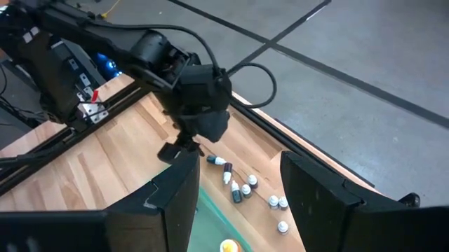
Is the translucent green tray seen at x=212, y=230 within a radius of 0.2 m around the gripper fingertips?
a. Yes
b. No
b
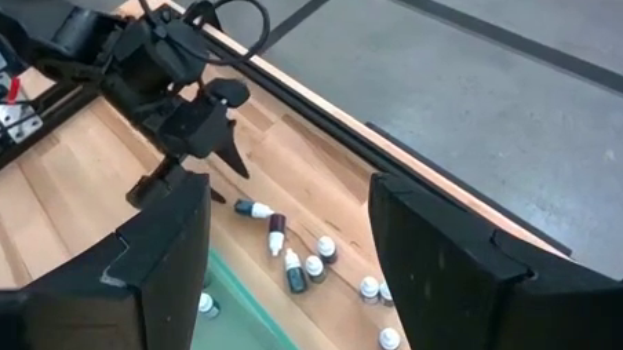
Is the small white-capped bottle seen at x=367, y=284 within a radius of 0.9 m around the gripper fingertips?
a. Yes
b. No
a
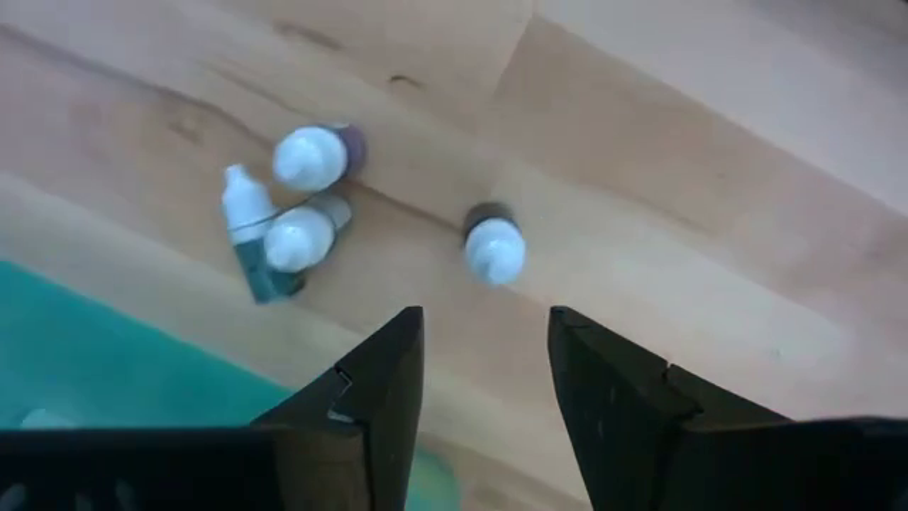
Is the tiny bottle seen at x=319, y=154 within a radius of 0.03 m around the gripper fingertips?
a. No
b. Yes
a
